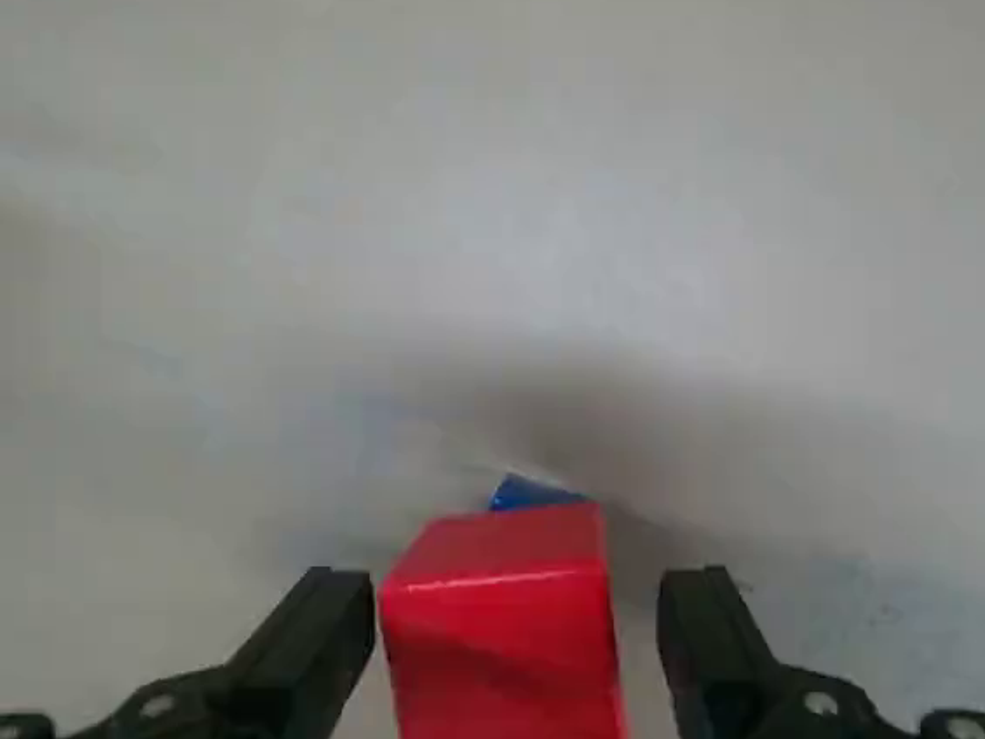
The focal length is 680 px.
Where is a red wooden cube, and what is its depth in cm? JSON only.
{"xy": [494, 603], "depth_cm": 13.7}
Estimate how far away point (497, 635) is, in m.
0.14
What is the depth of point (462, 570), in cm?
14.1
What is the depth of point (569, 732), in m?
0.14
